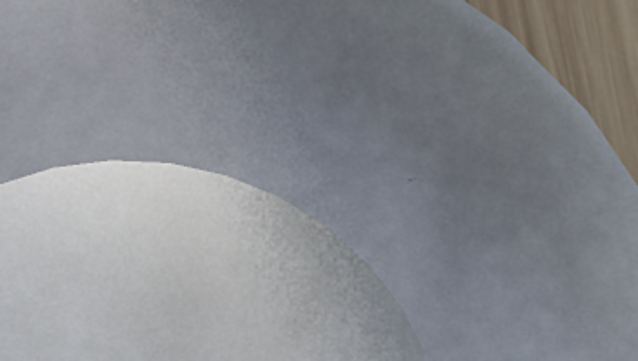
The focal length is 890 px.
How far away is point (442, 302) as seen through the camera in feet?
0.53

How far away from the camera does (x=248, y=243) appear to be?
0.16 meters

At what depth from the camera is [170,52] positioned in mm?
146

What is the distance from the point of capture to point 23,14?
0.465 feet
